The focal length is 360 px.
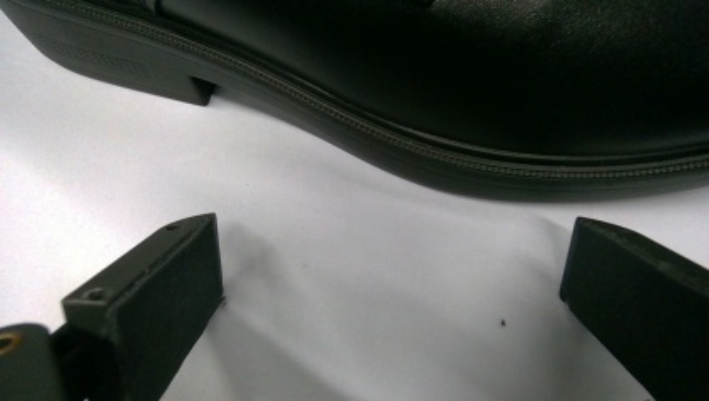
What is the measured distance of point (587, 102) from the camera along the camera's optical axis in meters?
0.085

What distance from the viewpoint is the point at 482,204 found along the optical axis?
11.2 cm

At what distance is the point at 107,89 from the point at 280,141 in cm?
7.3

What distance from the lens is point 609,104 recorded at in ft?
0.278

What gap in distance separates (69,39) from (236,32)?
0.067 metres

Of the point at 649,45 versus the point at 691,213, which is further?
the point at 691,213

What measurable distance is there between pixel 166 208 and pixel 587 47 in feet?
0.399

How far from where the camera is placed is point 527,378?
91mm

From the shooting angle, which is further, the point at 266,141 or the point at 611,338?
the point at 266,141

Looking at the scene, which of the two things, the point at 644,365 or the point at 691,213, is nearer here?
the point at 644,365

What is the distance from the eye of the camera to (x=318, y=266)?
0.344ft

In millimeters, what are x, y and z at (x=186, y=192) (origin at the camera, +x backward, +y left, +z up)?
(-117, 54, 2)

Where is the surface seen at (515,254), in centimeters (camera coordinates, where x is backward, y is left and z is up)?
(-10.5, -4.7, -1.6)

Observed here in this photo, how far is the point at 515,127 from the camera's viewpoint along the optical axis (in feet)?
0.300

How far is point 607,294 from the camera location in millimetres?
71

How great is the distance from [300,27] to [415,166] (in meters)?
0.047

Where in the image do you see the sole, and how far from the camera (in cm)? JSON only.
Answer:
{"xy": [435, 154], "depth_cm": 9.9}

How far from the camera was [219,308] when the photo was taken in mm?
100
